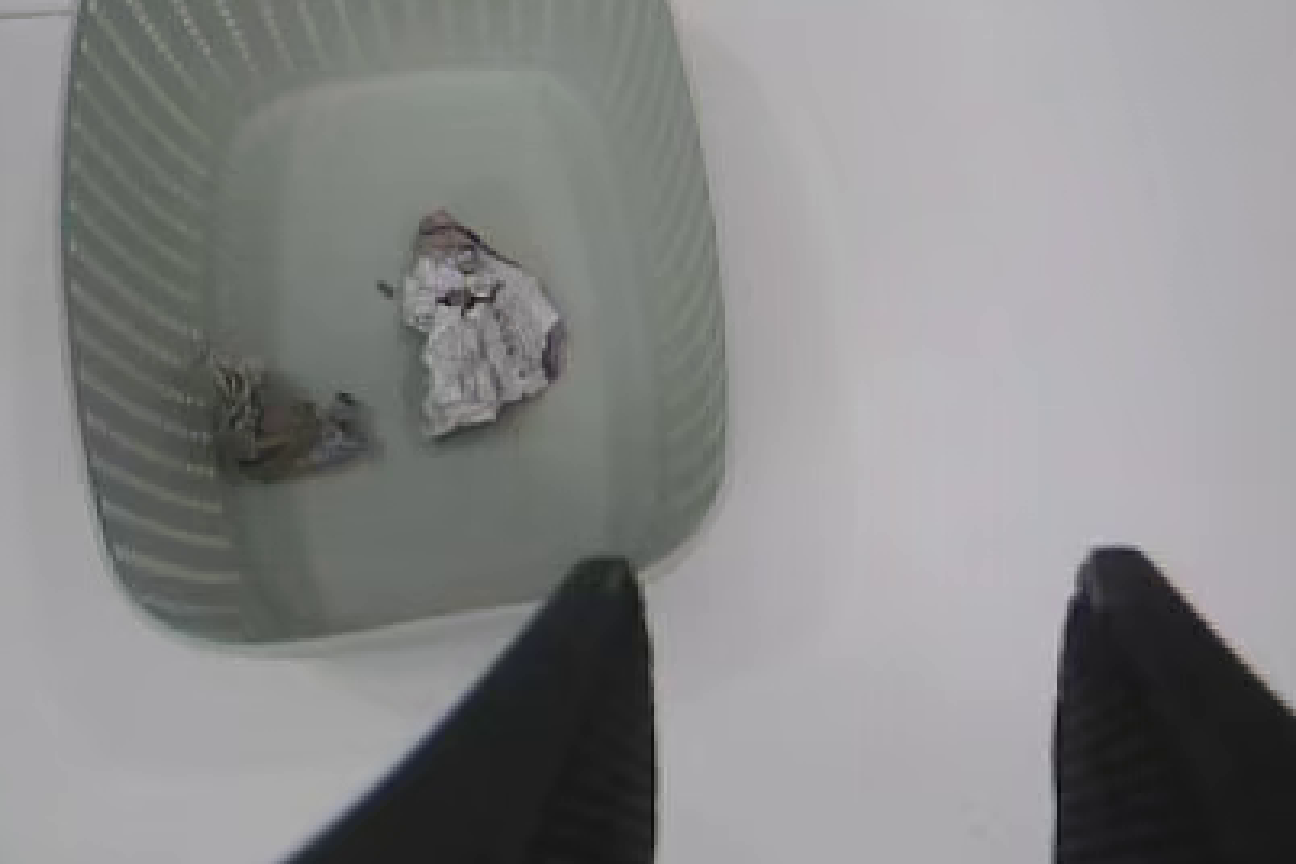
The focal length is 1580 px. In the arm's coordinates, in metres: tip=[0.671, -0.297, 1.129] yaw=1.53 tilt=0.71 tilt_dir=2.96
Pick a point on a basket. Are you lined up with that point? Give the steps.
Basket: pixel (301, 78)
Going straight down, the gripper lands at: (683, 687)
Error right in the image ≈ -0.123 m
Error up in the image ≈ 0.188 m
Image right, in the arm's axes = (cos(yaw), sin(yaw)) = (cos(1.53), sin(1.53)) = (0.041, 0.999)
Image up, in the arm's axes = (-sin(yaw), cos(yaw)) = (-0.999, 0.041)
Move = error right × image right + error up × image up = -0.123 × (0.041, 0.999) + 0.188 × (-0.999, 0.041) = (-0.193, -0.115) m
Target = tip + move = (0.671, -0.297) + (-0.193, -0.115) = (0.478, -0.412) m
Length of the move = √((-0.193)² + (-0.115)²) = 0.225 m
Lined up (within 0.02 m)? 0.225 ≥ 0.02, so no
